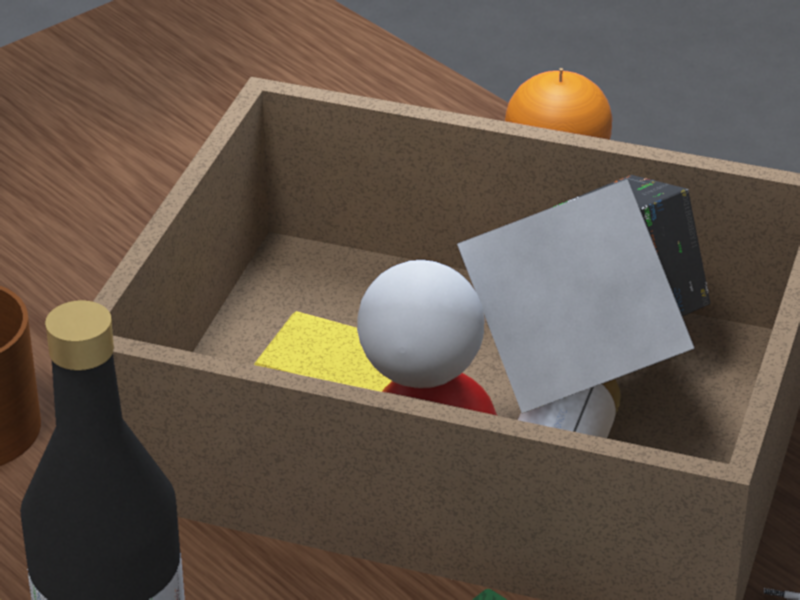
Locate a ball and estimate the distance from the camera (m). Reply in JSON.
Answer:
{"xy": [420, 324], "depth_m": 1.330}

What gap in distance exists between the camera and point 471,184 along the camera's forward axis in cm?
155.5

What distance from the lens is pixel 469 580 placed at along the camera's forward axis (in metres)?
1.36

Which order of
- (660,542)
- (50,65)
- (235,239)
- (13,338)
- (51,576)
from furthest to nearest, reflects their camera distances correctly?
(50,65) → (235,239) → (13,338) → (660,542) → (51,576)

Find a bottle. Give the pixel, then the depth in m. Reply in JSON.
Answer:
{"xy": [96, 482], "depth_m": 1.105}

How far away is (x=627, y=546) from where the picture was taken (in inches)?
51.46

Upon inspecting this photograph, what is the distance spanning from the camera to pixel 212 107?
1.77 m

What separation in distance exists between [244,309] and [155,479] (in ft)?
1.45

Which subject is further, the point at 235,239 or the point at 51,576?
the point at 235,239

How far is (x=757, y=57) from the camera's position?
298.4 centimetres

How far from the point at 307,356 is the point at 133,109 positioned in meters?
0.36

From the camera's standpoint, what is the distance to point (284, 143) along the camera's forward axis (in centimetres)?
158.4

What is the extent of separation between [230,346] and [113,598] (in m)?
0.42

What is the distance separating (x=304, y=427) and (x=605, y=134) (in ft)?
1.42

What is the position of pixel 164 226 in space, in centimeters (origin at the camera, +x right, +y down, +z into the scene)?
(-14.5, -4.5, 144.1)

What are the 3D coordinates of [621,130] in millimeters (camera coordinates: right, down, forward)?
(270, -207, 2851)

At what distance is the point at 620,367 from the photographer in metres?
1.36

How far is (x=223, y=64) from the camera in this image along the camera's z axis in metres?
1.81

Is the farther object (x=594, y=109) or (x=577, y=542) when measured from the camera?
(x=594, y=109)
